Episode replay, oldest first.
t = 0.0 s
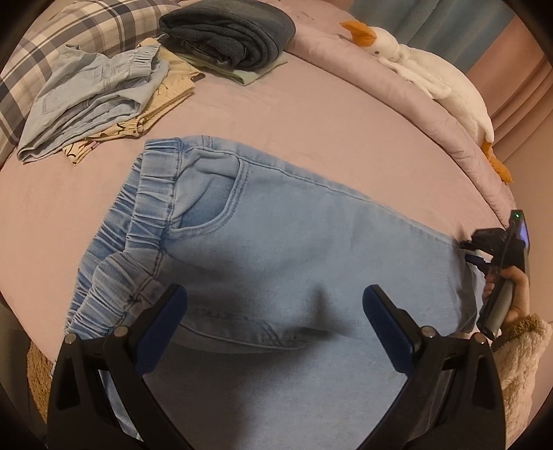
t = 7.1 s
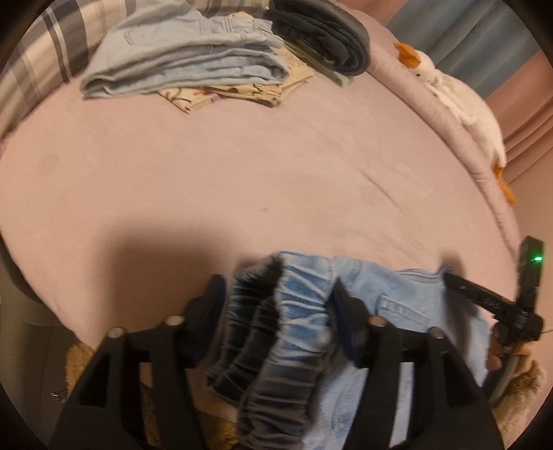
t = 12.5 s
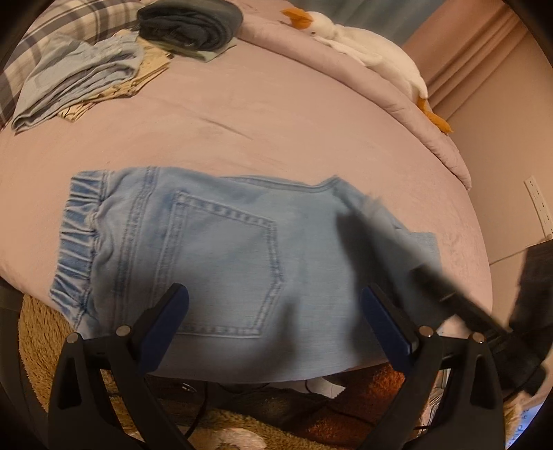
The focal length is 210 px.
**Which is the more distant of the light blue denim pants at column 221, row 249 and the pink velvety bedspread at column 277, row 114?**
The pink velvety bedspread.

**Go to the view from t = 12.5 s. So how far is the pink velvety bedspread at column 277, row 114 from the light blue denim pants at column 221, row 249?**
9.4 inches.

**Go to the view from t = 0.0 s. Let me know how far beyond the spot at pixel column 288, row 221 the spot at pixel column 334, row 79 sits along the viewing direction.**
7.8 inches.

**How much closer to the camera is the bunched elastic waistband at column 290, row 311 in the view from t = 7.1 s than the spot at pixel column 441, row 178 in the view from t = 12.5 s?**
18.7 inches.

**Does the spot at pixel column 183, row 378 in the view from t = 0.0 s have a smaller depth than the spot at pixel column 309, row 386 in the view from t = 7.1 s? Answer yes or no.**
No.

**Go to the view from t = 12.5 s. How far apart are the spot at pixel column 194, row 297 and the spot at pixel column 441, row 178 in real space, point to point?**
31.2 inches.

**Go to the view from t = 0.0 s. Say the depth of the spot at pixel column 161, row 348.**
2.7 inches.

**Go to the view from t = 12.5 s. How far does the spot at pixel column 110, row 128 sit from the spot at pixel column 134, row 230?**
6.7 inches.

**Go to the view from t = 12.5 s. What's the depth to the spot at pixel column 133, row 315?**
4.1 inches.

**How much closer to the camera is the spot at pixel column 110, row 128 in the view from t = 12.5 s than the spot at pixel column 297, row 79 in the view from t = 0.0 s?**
6.4 inches.

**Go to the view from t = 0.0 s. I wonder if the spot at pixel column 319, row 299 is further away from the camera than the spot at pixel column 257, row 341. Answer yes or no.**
Yes.

